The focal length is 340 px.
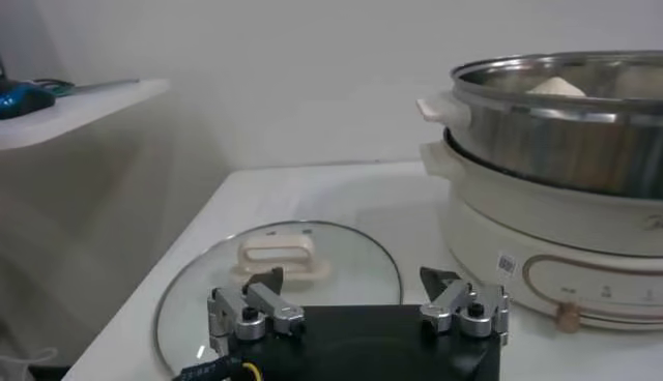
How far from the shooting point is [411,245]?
46.7cm

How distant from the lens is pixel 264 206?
0.60 meters

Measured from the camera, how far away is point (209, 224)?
557mm

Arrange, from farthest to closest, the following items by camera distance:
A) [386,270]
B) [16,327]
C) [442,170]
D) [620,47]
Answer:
[16,327], [620,47], [386,270], [442,170]

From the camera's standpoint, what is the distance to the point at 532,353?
0.31 meters

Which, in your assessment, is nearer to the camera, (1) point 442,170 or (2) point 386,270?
(1) point 442,170

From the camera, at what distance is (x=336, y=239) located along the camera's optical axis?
487 mm

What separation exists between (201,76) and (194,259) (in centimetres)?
39.3

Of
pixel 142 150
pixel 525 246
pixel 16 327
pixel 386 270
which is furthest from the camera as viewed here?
pixel 16 327

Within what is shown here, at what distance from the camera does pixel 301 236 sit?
1.254 feet

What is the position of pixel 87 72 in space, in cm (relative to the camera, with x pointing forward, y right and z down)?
(69.0, -50.7, -24.7)

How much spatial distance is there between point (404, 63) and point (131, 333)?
59.9 cm

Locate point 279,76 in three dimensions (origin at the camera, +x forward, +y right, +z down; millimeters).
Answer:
(669, -109, -231)

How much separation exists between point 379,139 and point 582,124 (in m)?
0.48

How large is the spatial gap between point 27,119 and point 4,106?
0.153 ft

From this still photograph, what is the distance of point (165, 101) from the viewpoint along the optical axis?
70.7 centimetres

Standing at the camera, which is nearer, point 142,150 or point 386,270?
point 386,270

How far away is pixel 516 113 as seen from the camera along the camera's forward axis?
27.7 cm

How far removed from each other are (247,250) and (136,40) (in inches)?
21.22

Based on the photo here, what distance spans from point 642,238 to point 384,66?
0.49 meters

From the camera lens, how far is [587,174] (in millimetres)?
257

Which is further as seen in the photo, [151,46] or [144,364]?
[151,46]

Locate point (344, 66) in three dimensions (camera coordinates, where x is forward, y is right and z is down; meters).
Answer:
(0.652, 0.018, -0.243)
